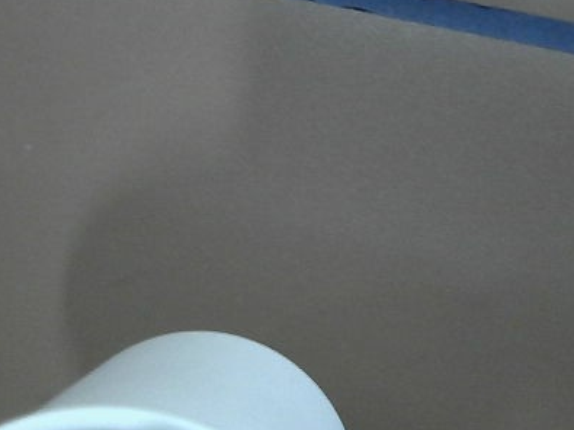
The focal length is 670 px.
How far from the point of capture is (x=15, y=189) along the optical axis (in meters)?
0.228

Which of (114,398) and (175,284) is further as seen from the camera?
(175,284)

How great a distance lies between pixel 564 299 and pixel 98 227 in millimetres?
156

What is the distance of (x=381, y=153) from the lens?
0.221 metres

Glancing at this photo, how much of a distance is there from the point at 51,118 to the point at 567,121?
17.1 cm

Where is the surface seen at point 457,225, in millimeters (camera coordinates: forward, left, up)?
(220, -56, -4)

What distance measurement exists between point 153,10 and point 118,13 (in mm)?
12

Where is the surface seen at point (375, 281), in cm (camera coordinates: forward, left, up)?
(22.2, -2.9, -2.2)

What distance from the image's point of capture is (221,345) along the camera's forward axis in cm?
19.7

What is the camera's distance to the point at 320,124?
0.728ft

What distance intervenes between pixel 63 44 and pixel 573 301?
189mm

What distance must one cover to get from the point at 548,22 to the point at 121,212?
0.154 metres

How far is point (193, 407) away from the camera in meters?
0.130

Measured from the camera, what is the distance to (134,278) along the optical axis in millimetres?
226

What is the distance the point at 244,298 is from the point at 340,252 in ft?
0.116

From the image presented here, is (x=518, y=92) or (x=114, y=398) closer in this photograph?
(x=114, y=398)

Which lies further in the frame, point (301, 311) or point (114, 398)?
point (301, 311)

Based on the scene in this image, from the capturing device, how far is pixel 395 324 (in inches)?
8.71

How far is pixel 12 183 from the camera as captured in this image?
228 millimetres

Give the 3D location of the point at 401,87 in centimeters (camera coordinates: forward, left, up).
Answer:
(22.0, -3.8, 4.2)

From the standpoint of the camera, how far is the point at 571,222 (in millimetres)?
218
